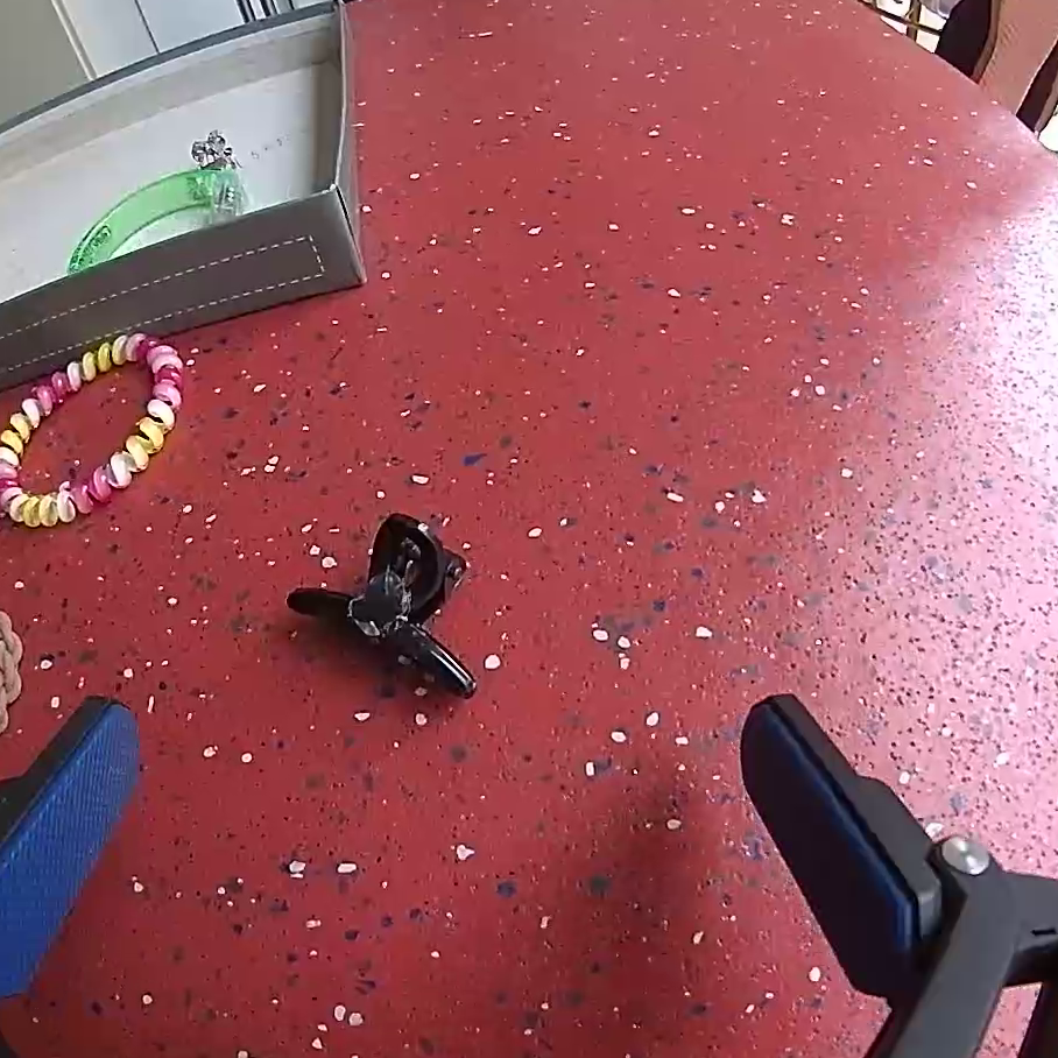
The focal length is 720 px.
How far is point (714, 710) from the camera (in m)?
0.130
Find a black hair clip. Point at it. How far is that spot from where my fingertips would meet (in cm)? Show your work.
Where the fingertips would meet: pixel (443, 697), depth ≈ 12.9 cm
Black hair clip: pixel (414, 569), depth ≈ 14.3 cm
Ahead = object depth - fingertip depth = 14.3 - 12.9 = 1.4 cm
Right of the fingertips ≈ -0.6 cm
Down from the fingertips ≈ -2.3 cm
Total distance = √(ahead² + right² + down²) = √(1.4² + (-0.6)² + (-2.3)²) = 2.8 cm
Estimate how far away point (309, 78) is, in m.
0.316
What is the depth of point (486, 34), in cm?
31.9
